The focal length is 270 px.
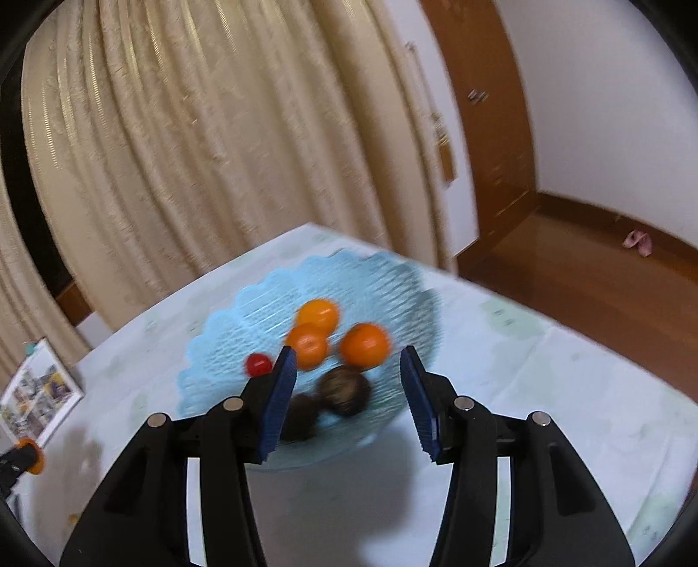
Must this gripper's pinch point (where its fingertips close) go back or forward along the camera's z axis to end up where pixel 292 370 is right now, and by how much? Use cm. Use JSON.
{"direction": "back", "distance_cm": 2.0}

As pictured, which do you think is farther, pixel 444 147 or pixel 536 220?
pixel 536 220

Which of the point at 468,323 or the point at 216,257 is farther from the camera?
the point at 216,257

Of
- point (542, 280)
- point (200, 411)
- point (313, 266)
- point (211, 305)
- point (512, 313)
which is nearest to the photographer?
point (200, 411)

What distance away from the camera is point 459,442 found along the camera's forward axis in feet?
0.204

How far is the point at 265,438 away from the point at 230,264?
472 mm

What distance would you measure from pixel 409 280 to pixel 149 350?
40.4 cm

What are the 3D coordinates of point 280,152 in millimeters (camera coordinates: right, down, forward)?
(-190, -383, 690)

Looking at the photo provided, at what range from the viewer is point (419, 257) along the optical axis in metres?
0.955

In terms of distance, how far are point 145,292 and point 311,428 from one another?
677mm

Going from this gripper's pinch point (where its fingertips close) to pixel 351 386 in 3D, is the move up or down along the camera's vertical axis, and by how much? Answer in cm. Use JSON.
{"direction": "down", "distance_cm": 3.0}

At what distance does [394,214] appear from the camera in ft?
2.871

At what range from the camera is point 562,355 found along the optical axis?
0.486 feet

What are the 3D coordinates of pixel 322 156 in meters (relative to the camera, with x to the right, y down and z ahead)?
(-0.068, -0.374, 0.713)

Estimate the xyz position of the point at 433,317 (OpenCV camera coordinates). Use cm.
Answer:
(5.5, 2.0, 16.2)

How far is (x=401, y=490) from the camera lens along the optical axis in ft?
0.395

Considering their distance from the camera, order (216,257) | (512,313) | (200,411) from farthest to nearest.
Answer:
(216,257) → (512,313) → (200,411)

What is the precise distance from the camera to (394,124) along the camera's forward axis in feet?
2.371

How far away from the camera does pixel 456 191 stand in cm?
118.7

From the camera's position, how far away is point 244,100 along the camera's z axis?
1.918ft

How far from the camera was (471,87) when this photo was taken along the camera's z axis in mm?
1028

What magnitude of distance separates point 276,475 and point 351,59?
3.103 feet

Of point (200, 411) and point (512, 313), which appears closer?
point (200, 411)

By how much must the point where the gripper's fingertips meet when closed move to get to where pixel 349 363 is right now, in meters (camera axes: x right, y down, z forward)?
(0.002, 0.021, 0.064)

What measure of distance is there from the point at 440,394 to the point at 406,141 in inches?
33.95

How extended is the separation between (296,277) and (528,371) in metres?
0.235

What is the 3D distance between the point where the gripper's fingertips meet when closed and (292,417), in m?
0.063
